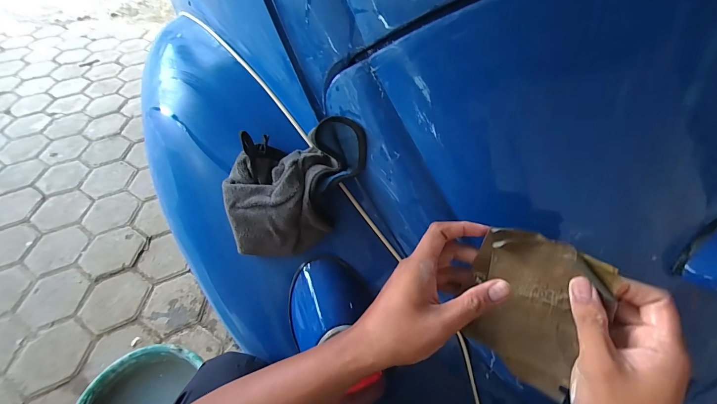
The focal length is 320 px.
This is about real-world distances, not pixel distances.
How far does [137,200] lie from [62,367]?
1.994 feet

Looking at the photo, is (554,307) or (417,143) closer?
(554,307)

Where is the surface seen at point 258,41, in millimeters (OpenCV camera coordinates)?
(-139, -224, 444)

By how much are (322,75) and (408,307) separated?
0.972 ft

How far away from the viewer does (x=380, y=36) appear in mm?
373

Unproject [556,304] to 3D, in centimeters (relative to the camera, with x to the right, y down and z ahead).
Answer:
(20.3, 10.5, 32.5)

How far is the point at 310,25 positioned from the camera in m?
0.386

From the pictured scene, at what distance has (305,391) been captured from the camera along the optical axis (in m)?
0.313

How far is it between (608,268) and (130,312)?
1235 millimetres

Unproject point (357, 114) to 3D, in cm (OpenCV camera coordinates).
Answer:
(-0.1, -11.2, 40.4)

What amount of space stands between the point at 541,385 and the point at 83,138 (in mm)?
1838

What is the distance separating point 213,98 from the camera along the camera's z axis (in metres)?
0.489

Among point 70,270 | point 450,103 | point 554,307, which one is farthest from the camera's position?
point 70,270

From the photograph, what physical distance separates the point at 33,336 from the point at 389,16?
132.5 cm

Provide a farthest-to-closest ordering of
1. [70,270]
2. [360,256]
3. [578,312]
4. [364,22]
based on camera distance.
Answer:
[70,270]
[360,256]
[364,22]
[578,312]

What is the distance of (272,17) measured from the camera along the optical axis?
15.61 inches

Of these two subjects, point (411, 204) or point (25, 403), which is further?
point (25, 403)

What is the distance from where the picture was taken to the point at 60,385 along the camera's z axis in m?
0.882

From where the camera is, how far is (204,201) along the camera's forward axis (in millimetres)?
478

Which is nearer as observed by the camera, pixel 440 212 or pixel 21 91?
pixel 440 212

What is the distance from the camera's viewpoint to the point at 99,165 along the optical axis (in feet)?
4.624

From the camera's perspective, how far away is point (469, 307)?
0.995 ft

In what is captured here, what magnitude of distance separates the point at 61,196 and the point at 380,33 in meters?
1.525
